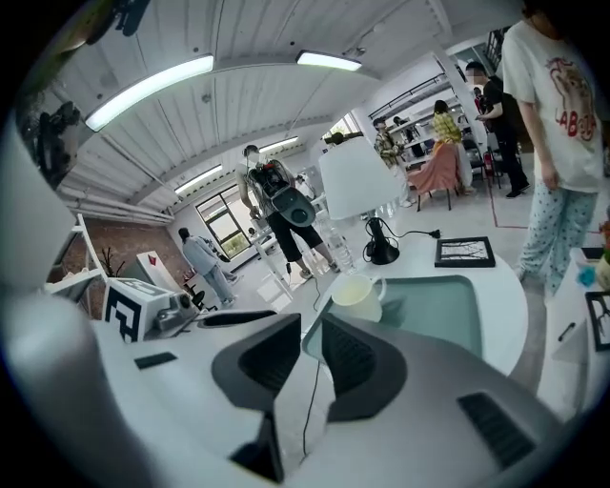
**Is pixel <420, 320> further away from the camera than pixel <317, 341>?**
nope

**So how much further back is pixel <213, 145> than pixel <424, 170>, then? A rough figure will do.**
The distance from the camera to pixel <213, 145> minus the distance to pixel <424, 170> comes out to 85 centimetres.

**How distant is pixel <377, 315> from pixel <420, 320>? A rough figure will do.**
Measured point to point, pixel <420, 320> and pixel <377, 315> are 9 centimetres apart.

**Give me the depth of pixel <251, 121>. A rough figure will do.**
Pixel <251, 121> appears at a camera distance of 229 centimetres.

**How far away from the viewer does pixel <377, 315> sit? A rough figure will do.**
Pixel <377, 315> sits 25 centimetres from the camera.

